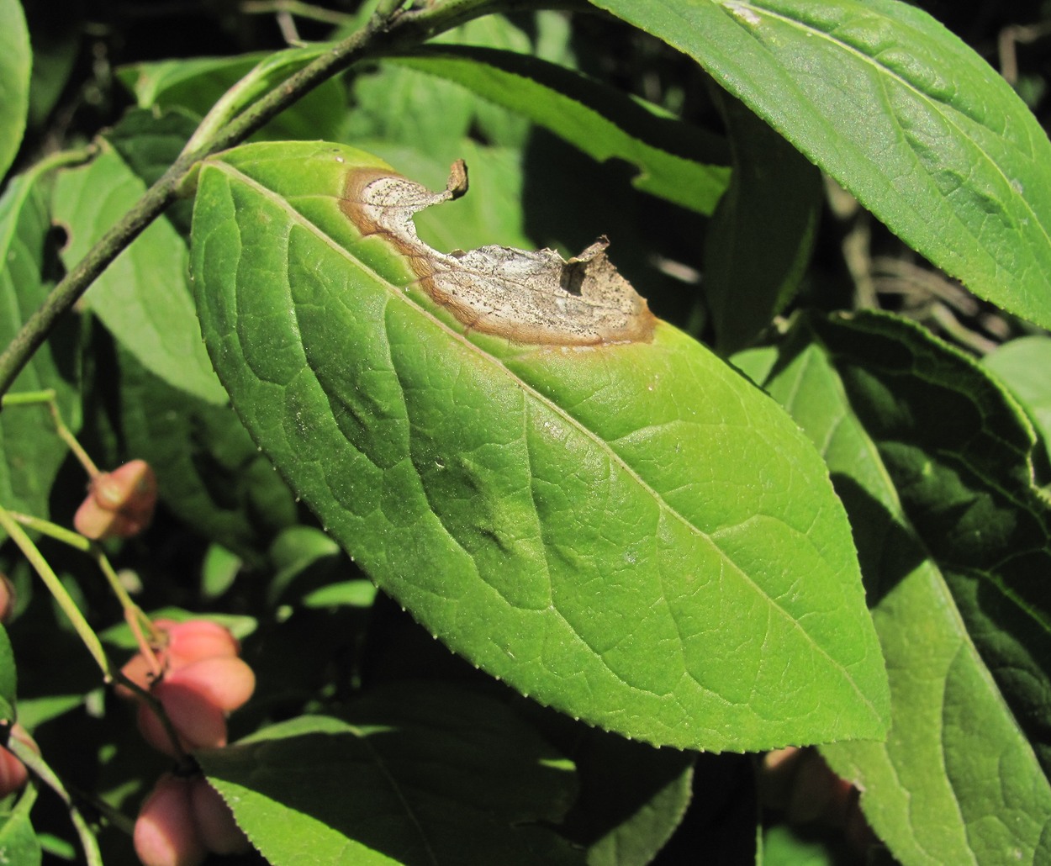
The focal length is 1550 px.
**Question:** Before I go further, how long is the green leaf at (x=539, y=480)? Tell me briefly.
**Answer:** 7.3 centimetres end to end.

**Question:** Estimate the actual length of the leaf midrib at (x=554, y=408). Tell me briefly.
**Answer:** close to 7.6 centimetres

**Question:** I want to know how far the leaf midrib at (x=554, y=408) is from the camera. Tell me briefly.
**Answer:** 13.3 centimetres or so.

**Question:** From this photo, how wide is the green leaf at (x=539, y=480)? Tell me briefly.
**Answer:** Looks like 3.4 centimetres.

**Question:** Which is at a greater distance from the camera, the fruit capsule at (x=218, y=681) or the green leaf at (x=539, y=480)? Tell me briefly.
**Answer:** The fruit capsule.

